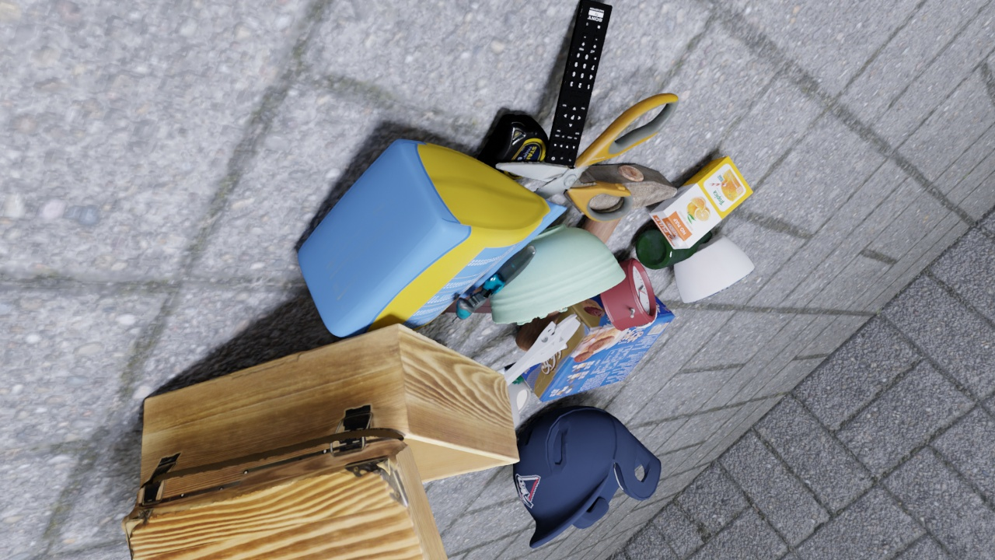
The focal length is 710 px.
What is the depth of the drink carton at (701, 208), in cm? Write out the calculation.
Edge pixels: (663, 235), (739, 171)
Real span across the view ≈ 12.7 cm
Apparent span = √((739 − 663)² + (235 − 171)²) = 99 px
Depth = focal length × real span / apparent span = 710 × 12.7 / 99 = 91.1 cm
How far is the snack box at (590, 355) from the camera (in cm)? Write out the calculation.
Edge pixels: (524, 377), (673, 314)
Real span across the view ≈ 24.6 cm
Apparent span = √((673 − 524)² + (377 − 314)²) = 162 px
Depth = focal length × real span / apparent span = 710 × 24.6 / 162 = 107.8 cm
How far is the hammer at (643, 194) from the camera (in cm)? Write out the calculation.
Edge pixels: (665, 178), (515, 341)
Real span across the view ≈ 28.0 cm
Apparent span = √((665 − 515)² + (341 − 178)²) = 222 px
Depth = focal length × real span / apparent span = 710 × 28.0 / 222 = 89.5 cm
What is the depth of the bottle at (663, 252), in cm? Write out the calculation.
Edge pixels: (637, 237), (706, 242)
Real span across the view ≈ 9.8 cm
Apparent span = √((706 − 637)² + (242 − 237)²) = 69 px
Depth = focal length × real span / apparent span = 710 × 9.8 / 69 = 100.8 cm
